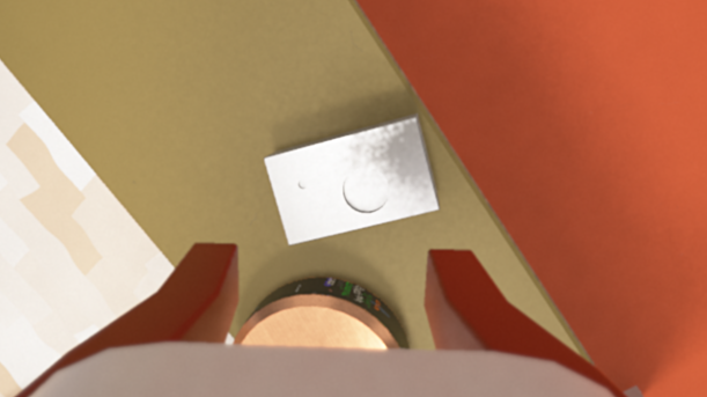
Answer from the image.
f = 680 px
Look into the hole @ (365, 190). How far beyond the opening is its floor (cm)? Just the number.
0.6
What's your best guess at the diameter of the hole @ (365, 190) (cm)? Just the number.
2.1
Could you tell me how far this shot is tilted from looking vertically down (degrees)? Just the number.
13
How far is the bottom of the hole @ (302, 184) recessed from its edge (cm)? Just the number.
0.3
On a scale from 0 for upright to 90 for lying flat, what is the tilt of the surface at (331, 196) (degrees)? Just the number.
90
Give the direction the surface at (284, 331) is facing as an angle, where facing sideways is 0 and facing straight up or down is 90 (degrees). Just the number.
90
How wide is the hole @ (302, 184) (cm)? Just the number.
0.4
